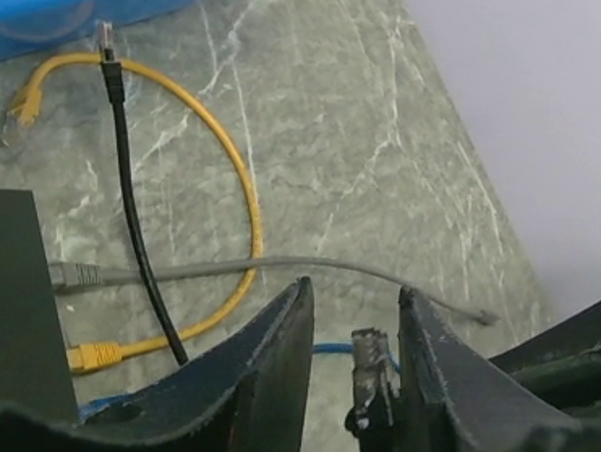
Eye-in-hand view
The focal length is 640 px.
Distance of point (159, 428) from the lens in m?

0.071 metres

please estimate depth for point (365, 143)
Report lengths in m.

0.625 metres

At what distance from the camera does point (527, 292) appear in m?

0.752 metres

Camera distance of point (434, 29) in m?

0.836 metres

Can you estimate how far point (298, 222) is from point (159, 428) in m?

0.438 metres

